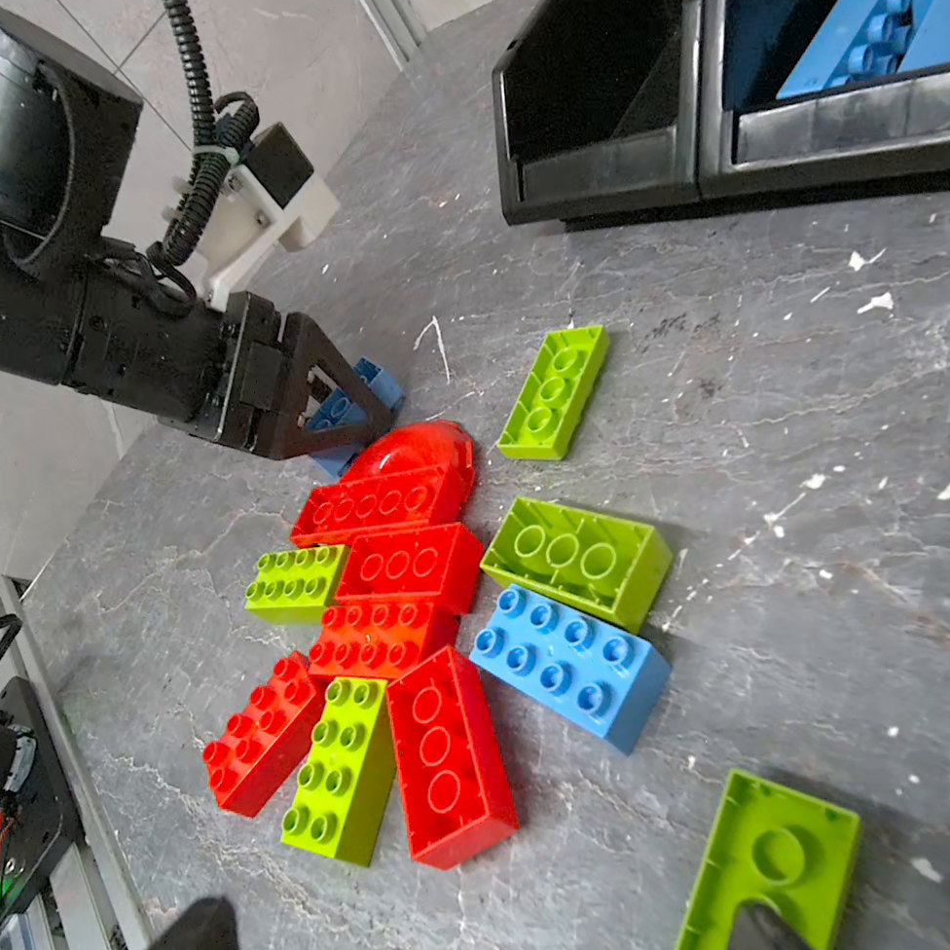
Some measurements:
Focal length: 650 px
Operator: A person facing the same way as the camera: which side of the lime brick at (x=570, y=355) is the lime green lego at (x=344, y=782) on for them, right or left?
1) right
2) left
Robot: 2) left
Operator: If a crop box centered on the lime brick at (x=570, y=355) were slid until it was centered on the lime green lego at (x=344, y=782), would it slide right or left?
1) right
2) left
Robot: 2) left
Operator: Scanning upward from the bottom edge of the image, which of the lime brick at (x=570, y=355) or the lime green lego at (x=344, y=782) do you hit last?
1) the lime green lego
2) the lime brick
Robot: 2) the lime brick
